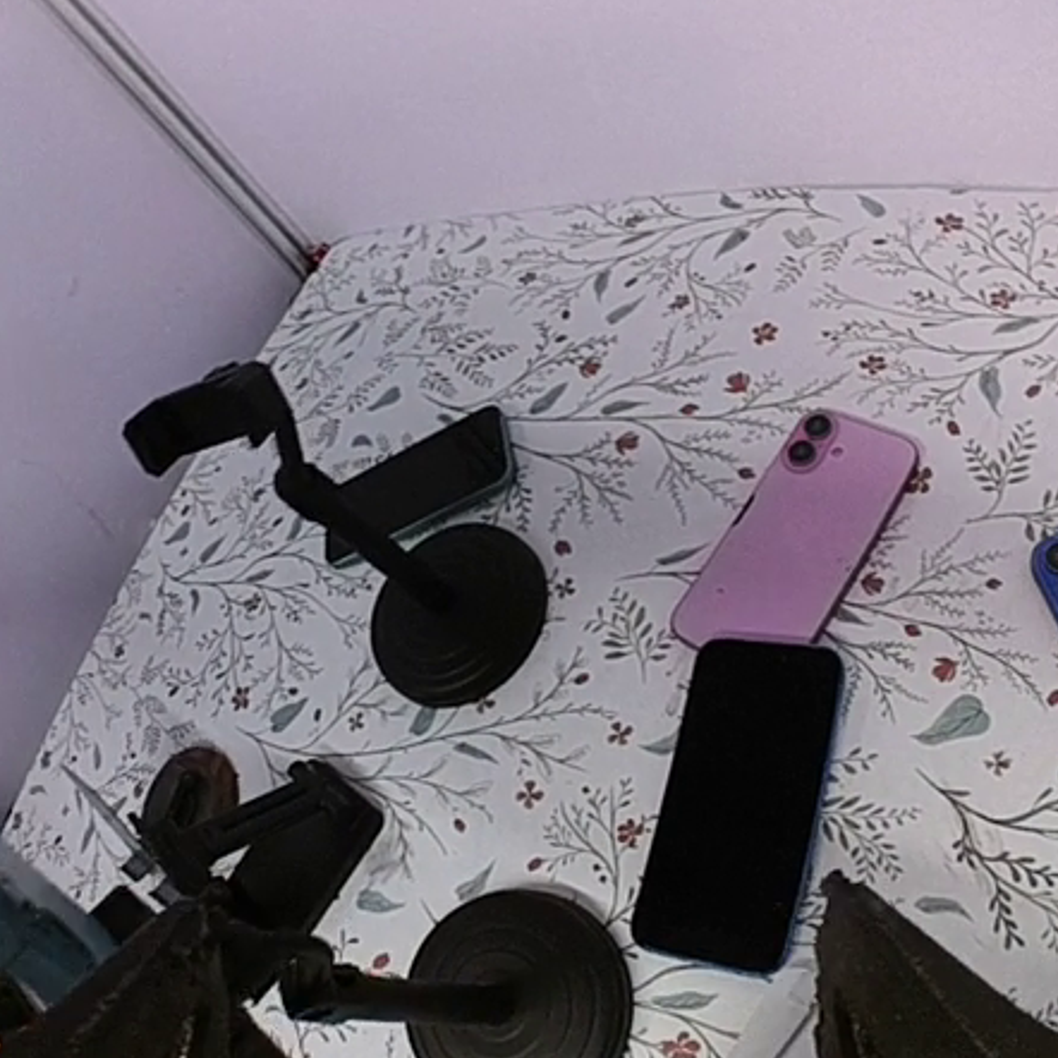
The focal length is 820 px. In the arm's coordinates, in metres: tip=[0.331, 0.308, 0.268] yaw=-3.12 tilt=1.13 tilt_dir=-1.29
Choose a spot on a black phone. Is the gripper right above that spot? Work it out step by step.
Black phone: at (745, 767)
Going straight down, the gripper lands at: (827, 981)
Offset right in the picture: about -0.021 m
Offset up in the picture: about 0.097 m
Picture right, in the arm's axes = (cos(yaw), sin(yaw)) = (cos(-3.12), sin(-3.12)) = (-1.000, -0.022)
Picture up, in the arm's axes = (-sin(yaw), cos(yaw)) = (0.022, -1.000)
Move = offset right * picture right + offset up * picture up = -0.021 * (-1.000, -0.022) + 0.097 * (0.022, -1.000) = (0.023, -0.097) m
Target = tip + move = (0.331, 0.308) + (0.023, -0.097) = (0.354, 0.211) m
Length of the move = sqrt(0.023^2 + (-0.097)^2) = 0.100 m
Lined up (within 0.02 m)? 0.100 >= 0.02, so no
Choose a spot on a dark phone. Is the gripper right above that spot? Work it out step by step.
Dark phone: at (434, 472)
Going straight down, the gripper lands at: (827, 981)
Offset right in the picture: about -0.189 m
Offset up in the picture: about 0.329 m
Picture right, in the arm's axes = (cos(yaw), sin(yaw)) = (cos(-3.12), sin(-3.12)) = (-1.000, -0.022)
Picture up, in the arm's axes = (-sin(yaw), cos(yaw)) = (0.022, -1.000)
Move = offset right * picture right + offset up * picture up = -0.189 * (-1.000, -0.022) + 0.329 * (0.022, -1.000) = (0.196, -0.325) m
Target = tip + move = (0.331, 0.308) + (0.196, -0.325) = (0.527, -0.017) m
Length of the move = sqrt(0.196^2 + (-0.325)^2) = 0.380 m
Lined up (within 0.02 m)? 0.380 >= 0.02, so no
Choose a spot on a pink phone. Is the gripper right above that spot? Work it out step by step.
Pink phone: at (800, 527)
Going straight down, the gripper lands at: (827, 981)
Offset right in the picture: about 0.026 m, ignoring height (the point only appears left of the landing spot because of the viewpoint)
Offset up in the picture: about 0.210 m
Picture right, in the arm's axes = (cos(yaw), sin(yaw)) = (cos(-3.12), sin(-3.12)) = (-1.000, -0.022)
Picture up, in the arm's axes = (-sin(yaw), cos(yaw)) = (0.022, -1.000)
Move = offset right * picture right + offset up * picture up = 0.026 * (-1.000, -0.022) + 0.210 * (0.022, -1.000) = (-0.021, -0.211) m
Target = tip + move = (0.331, 0.308) + (-0.021, -0.211) = (0.310, 0.097) m
Length of the move = sqrt((-0.021)^2 + (-0.211)^2) = 0.212 m
Lined up (within 0.02 m)? 0.212 >= 0.02, so no
